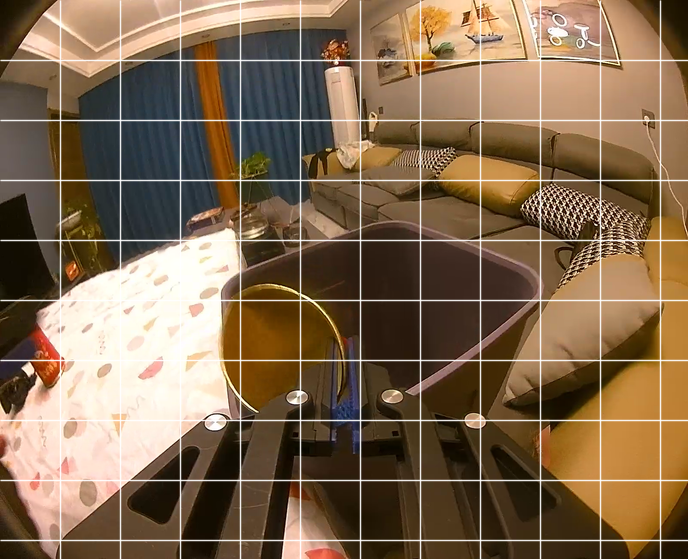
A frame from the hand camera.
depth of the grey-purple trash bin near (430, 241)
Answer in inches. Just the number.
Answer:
11.0
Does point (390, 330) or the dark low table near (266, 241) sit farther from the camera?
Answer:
dark low table near (266, 241)
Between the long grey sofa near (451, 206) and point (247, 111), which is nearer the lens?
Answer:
long grey sofa near (451, 206)
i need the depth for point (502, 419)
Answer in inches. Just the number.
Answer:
13.5
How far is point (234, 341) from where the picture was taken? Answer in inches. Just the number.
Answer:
5.3
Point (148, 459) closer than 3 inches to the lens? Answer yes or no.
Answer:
no
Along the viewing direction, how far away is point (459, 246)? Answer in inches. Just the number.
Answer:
9.6
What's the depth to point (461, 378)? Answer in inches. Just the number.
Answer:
5.3
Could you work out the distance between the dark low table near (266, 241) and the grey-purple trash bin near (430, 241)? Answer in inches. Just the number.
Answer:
32.5
